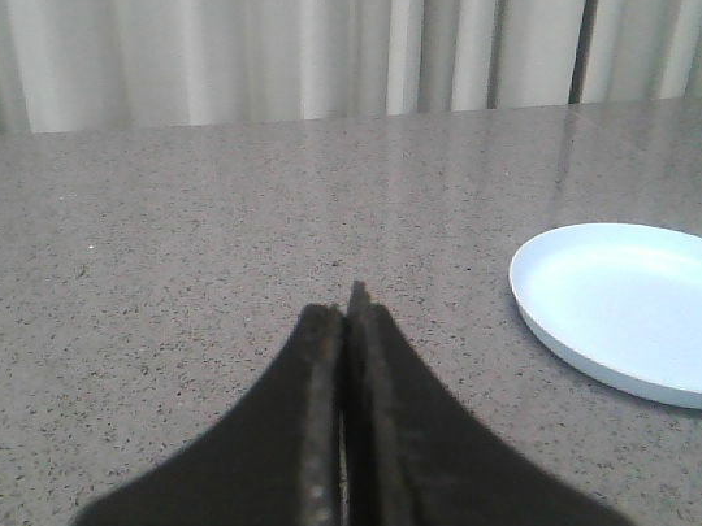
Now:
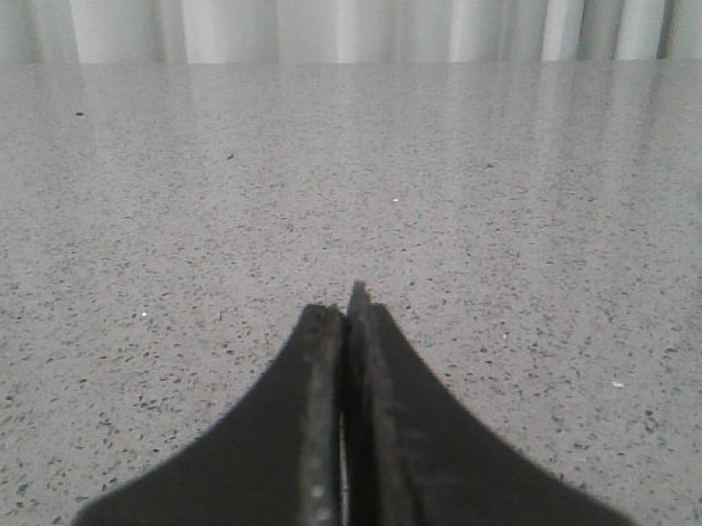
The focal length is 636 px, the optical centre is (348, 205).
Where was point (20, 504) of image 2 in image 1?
out of view
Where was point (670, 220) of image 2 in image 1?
[482, 320]
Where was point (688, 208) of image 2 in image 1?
[497, 304]
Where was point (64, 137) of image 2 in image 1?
out of view
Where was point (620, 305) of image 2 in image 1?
hidden
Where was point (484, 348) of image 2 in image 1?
hidden
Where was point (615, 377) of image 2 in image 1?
hidden
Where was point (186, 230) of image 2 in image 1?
[37, 382]
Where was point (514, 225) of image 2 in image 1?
hidden
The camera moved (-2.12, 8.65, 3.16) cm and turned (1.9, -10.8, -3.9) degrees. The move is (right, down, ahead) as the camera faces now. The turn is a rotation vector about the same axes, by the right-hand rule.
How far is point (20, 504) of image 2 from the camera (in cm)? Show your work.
Same point in image 1: out of view, so can't triangulate
Depth by eye ≈ 18.6 cm
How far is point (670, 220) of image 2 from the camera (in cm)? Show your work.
Same point in image 1: (482, 320)
Lens distortion: small
Corrected for the turn = (482, 320) rotated by (-1.9, 10.8, 3.9) degrees = (606, 363)
Shift in y = 363 - 220 = 143 px
Pixels from centre = 363 - 205 = 158 px
Depth = (focal length · move down - pixels from centre · move ahead) / shift = (636 · 8.65 - 158 · 3.16) / 143 = (5501.4 - 499.28) / 143 = 5002.12 / 143 = 35.0 cm
